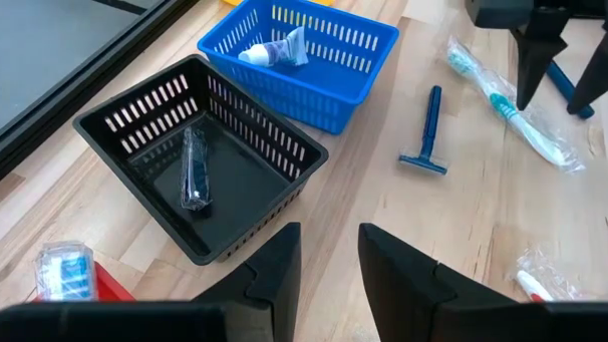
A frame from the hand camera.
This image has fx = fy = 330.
The black bin seen at (x=264, y=155) sideways from the fingers: how far?
a: 4 centimetres right
b: 4 centimetres left
Answer: b: 4 centimetres left
How far forward is the blue bin seen at (x=315, y=91), measured from the fingertips along where the gripper points?
a: 27 centimetres
b: 11 centimetres
c: 7 centimetres
d: 17 centimetres
Answer: d: 17 centimetres
How far ahead of the fingertips, along the approach axis, is the black bin seen at (x=264, y=155)?
a: 12 centimetres
b: 18 centimetres
Answer: b: 18 centimetres
